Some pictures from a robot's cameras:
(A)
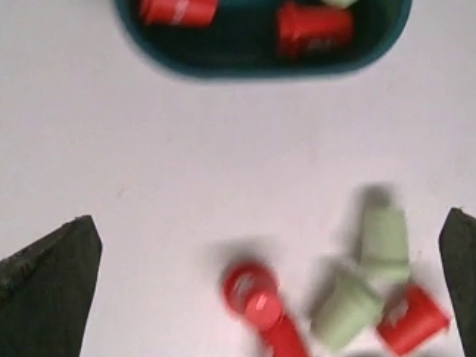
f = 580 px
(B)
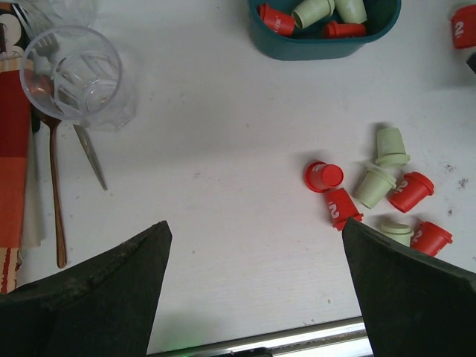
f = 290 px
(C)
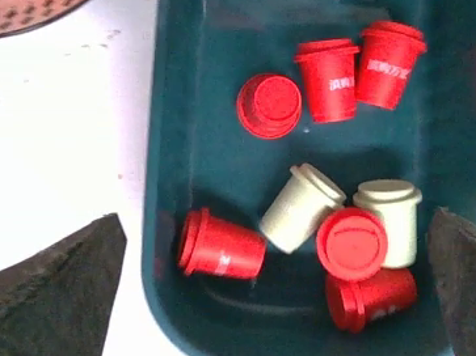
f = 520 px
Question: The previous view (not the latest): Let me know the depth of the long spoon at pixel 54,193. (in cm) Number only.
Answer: 32.5

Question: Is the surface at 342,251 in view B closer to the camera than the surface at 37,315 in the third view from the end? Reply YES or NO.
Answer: NO

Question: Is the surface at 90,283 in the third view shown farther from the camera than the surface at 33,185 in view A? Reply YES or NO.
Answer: NO

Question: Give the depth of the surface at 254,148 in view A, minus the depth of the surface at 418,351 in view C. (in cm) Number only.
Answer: 12.7

